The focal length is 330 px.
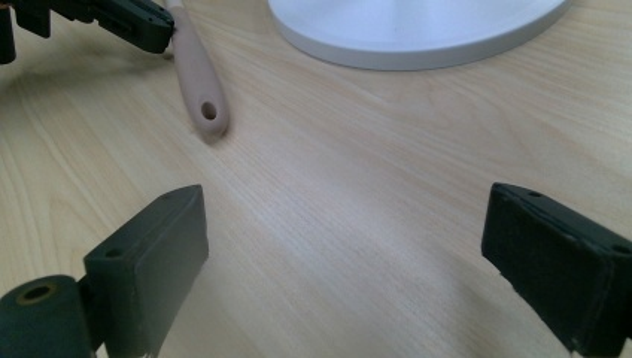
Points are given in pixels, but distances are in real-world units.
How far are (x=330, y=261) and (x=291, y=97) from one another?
3.93 inches

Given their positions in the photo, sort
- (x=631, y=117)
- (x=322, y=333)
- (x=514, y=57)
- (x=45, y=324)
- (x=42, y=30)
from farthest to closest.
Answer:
(x=42, y=30) → (x=514, y=57) → (x=631, y=117) → (x=322, y=333) → (x=45, y=324)

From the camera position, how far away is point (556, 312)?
0.231ft

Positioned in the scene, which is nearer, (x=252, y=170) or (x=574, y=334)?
(x=574, y=334)

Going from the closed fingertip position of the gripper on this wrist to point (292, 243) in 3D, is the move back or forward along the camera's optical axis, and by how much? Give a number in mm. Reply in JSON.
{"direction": "forward", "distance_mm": 23}

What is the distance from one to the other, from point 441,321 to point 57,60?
1.088 ft

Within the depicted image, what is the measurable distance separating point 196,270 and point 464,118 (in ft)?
0.444

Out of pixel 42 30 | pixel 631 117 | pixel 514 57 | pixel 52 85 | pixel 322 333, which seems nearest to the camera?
pixel 322 333

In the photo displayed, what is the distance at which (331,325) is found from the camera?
0.115 m

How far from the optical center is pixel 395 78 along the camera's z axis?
0.587 ft

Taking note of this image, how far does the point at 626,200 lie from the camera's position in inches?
4.74

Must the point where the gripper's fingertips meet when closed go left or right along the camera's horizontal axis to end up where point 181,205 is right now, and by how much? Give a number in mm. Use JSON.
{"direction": "left", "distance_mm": 43}

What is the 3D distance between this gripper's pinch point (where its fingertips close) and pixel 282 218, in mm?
40

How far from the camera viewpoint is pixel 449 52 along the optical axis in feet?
0.559

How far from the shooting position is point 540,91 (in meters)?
0.156

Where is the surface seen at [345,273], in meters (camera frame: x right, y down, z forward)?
(0.011, 0.037, 0.125)

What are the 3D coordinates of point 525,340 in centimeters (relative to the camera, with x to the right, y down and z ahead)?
(6.7, 5.2, 10.2)

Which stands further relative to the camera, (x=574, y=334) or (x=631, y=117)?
(x=631, y=117)

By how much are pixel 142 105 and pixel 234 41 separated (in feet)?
0.253

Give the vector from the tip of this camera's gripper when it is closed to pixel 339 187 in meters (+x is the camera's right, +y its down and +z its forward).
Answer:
(0.002, -0.003, 0.034)

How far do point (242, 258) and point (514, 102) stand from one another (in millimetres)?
146

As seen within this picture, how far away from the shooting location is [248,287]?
0.129 meters

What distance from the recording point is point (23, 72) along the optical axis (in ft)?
0.862

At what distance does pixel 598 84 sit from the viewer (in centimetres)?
15.2

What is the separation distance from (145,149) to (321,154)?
10.3cm

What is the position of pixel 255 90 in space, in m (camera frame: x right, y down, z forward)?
(-0.036, -0.053, 0.195)

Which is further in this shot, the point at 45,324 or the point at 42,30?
the point at 42,30
